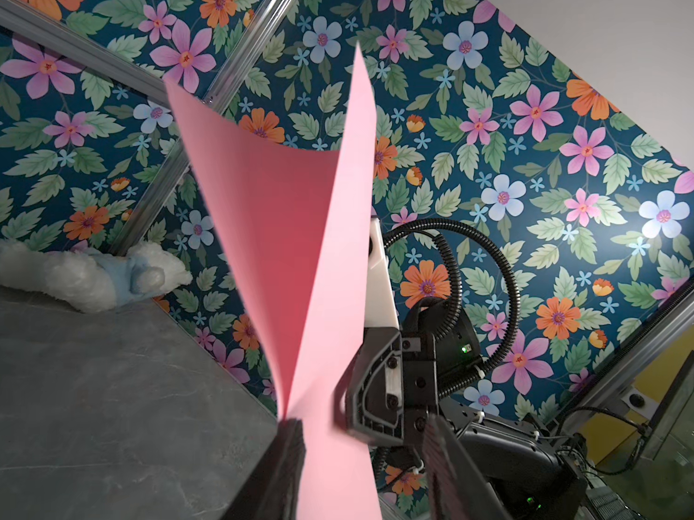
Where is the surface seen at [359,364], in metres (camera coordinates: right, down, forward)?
(0.007, 0.051, 0.163)

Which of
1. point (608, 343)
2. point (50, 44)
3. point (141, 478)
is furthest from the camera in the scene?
point (608, 343)

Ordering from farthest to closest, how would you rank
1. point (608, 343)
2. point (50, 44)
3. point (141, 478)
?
point (608, 343) → point (141, 478) → point (50, 44)

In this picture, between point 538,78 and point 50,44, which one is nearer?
point 50,44

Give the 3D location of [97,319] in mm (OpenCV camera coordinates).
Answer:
(-471, 106, 632)

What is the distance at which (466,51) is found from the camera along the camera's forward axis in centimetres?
60.5

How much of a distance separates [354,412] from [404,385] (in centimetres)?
6.3

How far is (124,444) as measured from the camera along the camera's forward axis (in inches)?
19.98

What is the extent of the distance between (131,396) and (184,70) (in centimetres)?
56.3

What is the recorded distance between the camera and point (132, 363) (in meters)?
0.614

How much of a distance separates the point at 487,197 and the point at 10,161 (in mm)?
808

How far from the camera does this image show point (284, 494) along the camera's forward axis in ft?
0.249

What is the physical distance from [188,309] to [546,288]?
2.774 ft

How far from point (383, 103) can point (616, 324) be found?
2.119 feet

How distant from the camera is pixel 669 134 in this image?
537mm

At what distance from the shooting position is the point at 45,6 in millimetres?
406

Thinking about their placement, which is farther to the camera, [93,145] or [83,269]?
[93,145]

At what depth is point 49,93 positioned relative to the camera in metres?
0.481

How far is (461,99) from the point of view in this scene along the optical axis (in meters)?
0.618

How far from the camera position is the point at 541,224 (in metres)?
0.610

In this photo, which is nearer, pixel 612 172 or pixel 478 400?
pixel 612 172

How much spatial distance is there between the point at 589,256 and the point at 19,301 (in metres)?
1.037

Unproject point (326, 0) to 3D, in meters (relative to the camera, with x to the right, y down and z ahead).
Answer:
(-0.042, -0.512, 0.651)
